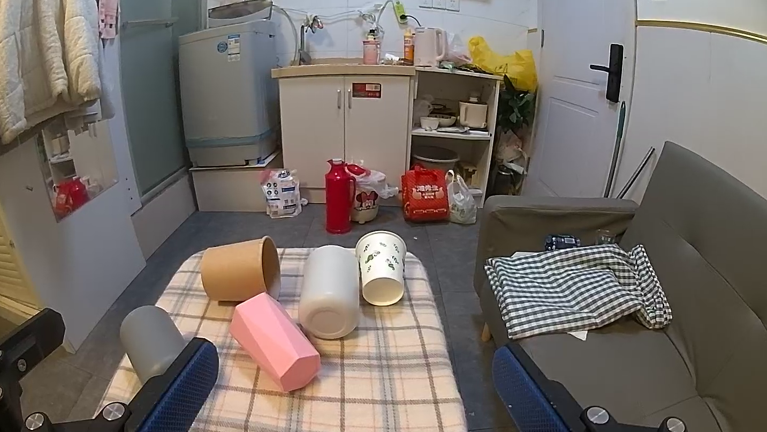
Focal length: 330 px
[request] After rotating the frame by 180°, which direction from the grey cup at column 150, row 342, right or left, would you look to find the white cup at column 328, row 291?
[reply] left
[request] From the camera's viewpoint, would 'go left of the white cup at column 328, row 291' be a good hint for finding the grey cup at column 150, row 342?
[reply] yes
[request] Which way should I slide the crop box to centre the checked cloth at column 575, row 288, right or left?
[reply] right
